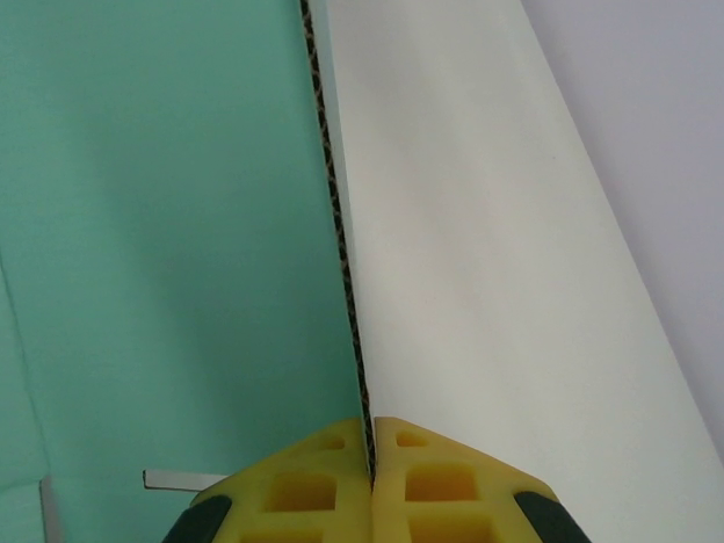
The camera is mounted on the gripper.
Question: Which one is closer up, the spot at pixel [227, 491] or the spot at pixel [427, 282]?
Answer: the spot at pixel [227, 491]

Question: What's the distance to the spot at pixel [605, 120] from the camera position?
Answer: 45.7 centimetres

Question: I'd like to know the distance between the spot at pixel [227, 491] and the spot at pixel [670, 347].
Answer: 55.8 centimetres

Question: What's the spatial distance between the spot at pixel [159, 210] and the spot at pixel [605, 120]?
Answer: 45.0 centimetres

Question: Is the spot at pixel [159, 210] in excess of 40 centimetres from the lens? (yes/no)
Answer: no

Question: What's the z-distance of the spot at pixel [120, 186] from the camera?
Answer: 17.2 centimetres

